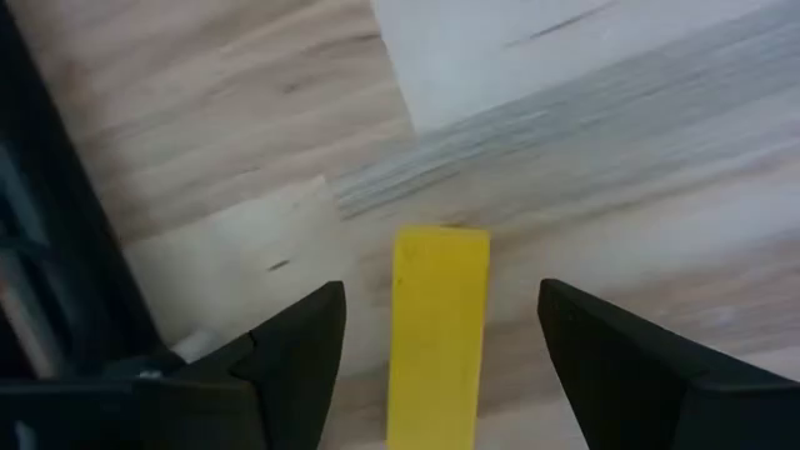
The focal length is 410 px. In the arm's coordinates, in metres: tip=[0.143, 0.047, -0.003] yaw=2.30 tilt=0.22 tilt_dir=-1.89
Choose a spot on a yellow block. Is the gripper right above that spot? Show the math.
Yellow block: at (440, 254)
Going straight down, the gripper lands at: (441, 299)
Offset right in the image ≈ -0.001 m
Offset up in the image ≈ 0.013 m
Image right, in the arm's axes = (cos(yaw), sin(yaw)) = (cos(2.30), sin(2.30)) = (-0.666, 0.746)
Image up, in the arm's axes = (-sin(yaw), cos(yaw)) = (-0.746, -0.666)
Move = offset right · image right + offset up · image up = -0.001 · (-0.666, 0.746) + 0.013 · (-0.746, -0.666) = (-0.009, -0.009) m
Target = tip + move = (0.143, 0.047) + (-0.009, -0.009) = (0.134, 0.038) m
Distance to move = √((-0.009)² + (-0.009)²) = 0.013 m
Lined up (within 0.02 m)? 0.013 < 0.02, so yes
